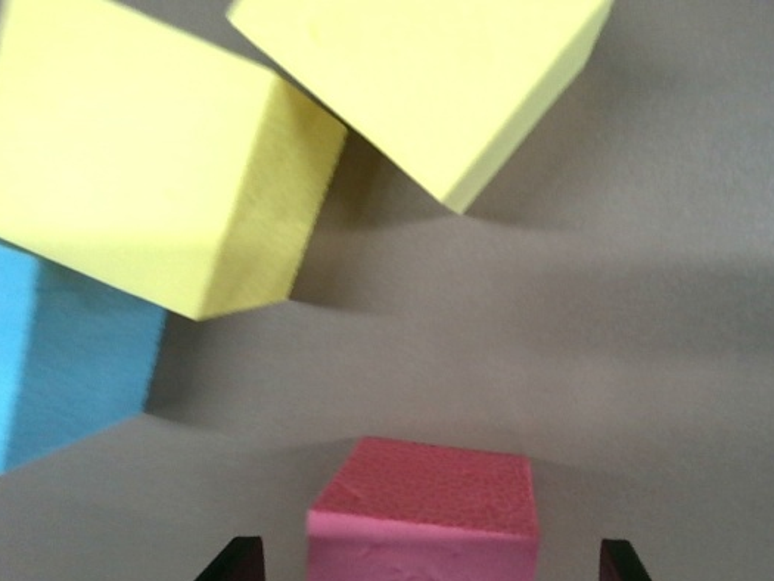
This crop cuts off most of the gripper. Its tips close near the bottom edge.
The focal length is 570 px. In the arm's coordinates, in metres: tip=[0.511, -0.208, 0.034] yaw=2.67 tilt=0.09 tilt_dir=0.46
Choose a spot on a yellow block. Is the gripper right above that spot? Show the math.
Yellow block: at (444, 81)
Where the gripper would land: (431, 576)
Gap right in the image ~ 0.009 m
Gap up in the image ~ 0.127 m
Image right, in the arm's axes = (cos(yaw), sin(yaw)) = (cos(2.67), sin(2.67)) = (-0.891, 0.454)
Image up, in the arm's axes = (-sin(yaw), cos(yaw)) = (-0.454, -0.891)
Move = gap right * image right + gap up * image up = 0.009 * (-0.891, 0.454) + 0.127 * (-0.454, -0.891) = (-0.066, -0.109) m
Target = tip + move = (0.511, -0.208) + (-0.066, -0.109) = (0.445, -0.317) m
Length of the move = sqrt((-0.066)**2 + (-0.109)**2) = 0.127 m
Lined up (within 0.02 m)? 0.127 >= 0.02, so no
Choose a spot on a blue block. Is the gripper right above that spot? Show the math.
Blue block: at (74, 342)
Where the gripper would land: (431, 576)
Gap right in the image ~ -0.098 m
Gap up in the image ~ 0.070 m
Image right, in the arm's axes = (cos(yaw), sin(yaw)) = (cos(2.67), sin(2.67)) = (-0.891, 0.454)
Image up, in the arm's axes = (-sin(yaw), cos(yaw)) = (-0.454, -0.891)
Move = gap right * image right + gap up * image up = -0.098 * (-0.891, 0.454) + 0.070 * (-0.454, -0.891) = (0.056, -0.107) m
Target = tip + move = (0.511, -0.208) + (0.056, -0.107) = (0.567, -0.315) m
Length of the move = sqrt(0.056**2 + (-0.107)**2) = 0.121 m
Lined up (within 0.02 m)? 0.121 >= 0.02, so no
